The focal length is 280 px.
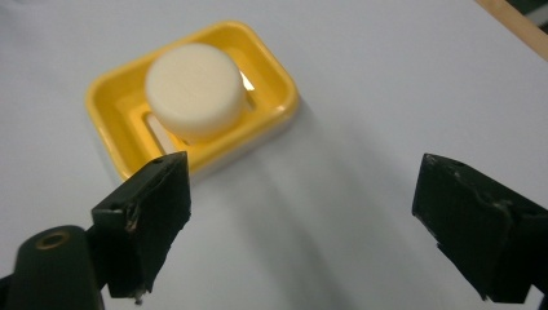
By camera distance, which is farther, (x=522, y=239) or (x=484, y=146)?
(x=484, y=146)

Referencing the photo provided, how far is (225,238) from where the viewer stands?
195 millimetres

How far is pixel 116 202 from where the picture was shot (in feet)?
0.203

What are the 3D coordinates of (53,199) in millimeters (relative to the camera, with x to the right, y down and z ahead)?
(-155, 32, 196)

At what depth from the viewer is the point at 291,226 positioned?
20.0 cm

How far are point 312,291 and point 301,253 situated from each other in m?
0.024

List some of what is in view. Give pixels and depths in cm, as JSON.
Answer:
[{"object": "dish", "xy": [274, 80], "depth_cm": 20.8}]

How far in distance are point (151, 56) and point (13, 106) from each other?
123 mm

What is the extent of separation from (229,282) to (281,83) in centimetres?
14.1

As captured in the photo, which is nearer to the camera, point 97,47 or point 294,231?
point 294,231

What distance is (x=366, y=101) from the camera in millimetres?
242

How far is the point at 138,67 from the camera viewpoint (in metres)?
0.199

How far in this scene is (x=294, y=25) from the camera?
26.7cm

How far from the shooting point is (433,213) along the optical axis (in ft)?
0.274

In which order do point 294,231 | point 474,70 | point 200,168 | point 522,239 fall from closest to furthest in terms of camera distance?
point 522,239 → point 200,168 → point 294,231 → point 474,70

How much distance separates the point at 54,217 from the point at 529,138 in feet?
1.239

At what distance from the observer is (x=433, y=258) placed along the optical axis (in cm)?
19.9

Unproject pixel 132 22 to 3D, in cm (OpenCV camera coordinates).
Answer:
(-12.9, -12.1, 25.6)
